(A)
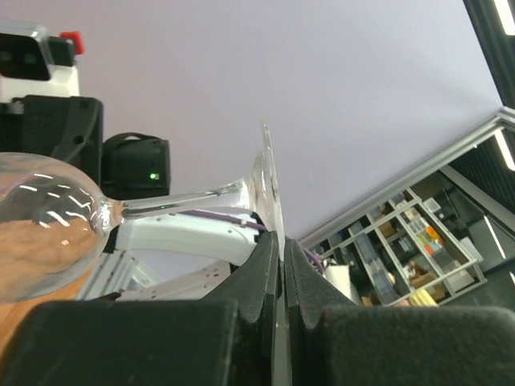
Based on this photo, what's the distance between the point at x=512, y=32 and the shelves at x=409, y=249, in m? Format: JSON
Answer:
{"estimate_m": 2.79}
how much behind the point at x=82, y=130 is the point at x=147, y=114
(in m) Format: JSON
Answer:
{"estimate_m": 0.43}
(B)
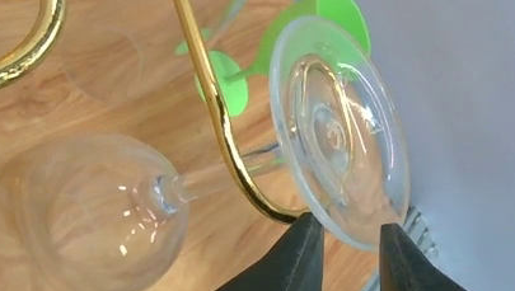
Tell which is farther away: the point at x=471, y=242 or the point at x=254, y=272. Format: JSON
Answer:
{"estimate": "point at x=471, y=242"}
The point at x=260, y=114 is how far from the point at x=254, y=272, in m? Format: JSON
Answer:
{"estimate_m": 0.54}
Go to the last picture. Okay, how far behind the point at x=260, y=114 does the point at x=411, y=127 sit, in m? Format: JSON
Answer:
{"estimate_m": 0.16}
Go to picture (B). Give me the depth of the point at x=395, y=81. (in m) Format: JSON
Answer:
{"estimate_m": 0.79}
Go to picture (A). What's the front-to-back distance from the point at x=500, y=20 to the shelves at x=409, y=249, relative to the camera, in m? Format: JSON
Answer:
{"estimate_m": 1.98}
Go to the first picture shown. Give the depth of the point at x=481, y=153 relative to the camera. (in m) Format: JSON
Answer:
{"estimate_m": 4.10}
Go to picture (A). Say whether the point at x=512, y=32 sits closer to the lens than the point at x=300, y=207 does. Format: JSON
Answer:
{"estimate": false}
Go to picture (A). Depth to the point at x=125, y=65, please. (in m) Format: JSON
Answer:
{"estimate_m": 0.68}
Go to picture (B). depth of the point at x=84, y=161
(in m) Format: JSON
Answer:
{"estimate_m": 0.47}
